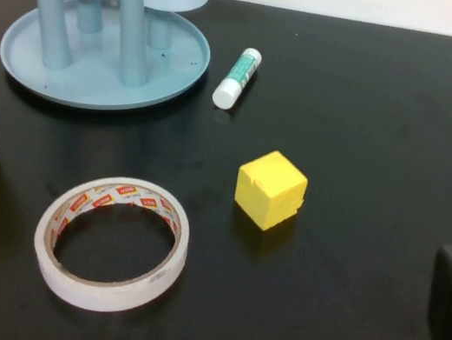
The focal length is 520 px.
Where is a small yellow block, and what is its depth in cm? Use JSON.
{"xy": [271, 187], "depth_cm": 34.6}
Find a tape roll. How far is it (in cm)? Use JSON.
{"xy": [84, 294], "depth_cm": 29.0}
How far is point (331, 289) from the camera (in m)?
0.33
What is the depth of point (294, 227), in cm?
36.6
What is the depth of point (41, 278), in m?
0.31
